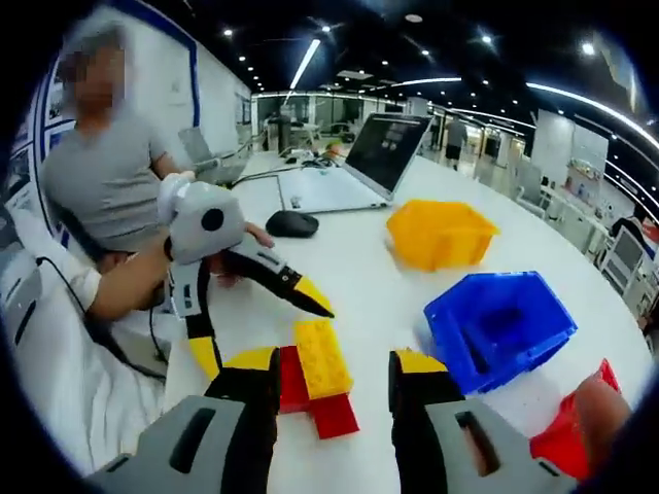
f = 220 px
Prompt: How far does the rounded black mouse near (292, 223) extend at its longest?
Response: 9.4 centimeters.

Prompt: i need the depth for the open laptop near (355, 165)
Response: 67.1 centimeters.

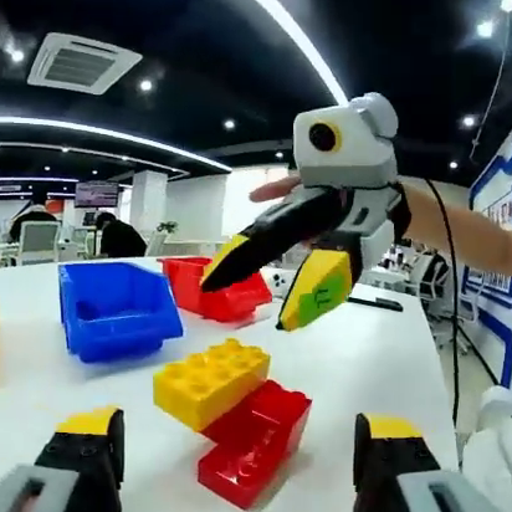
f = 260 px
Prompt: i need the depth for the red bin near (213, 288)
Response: 17.5 centimeters.

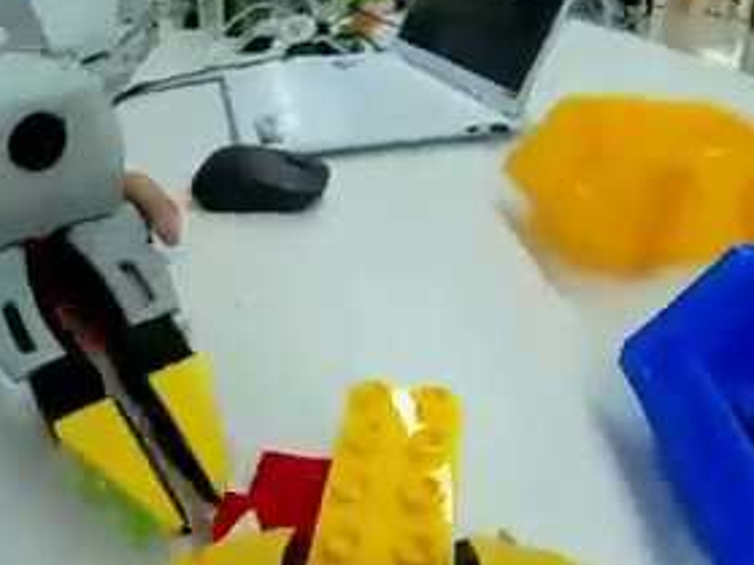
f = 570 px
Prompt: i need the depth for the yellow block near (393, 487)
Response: 12.5 centimeters.

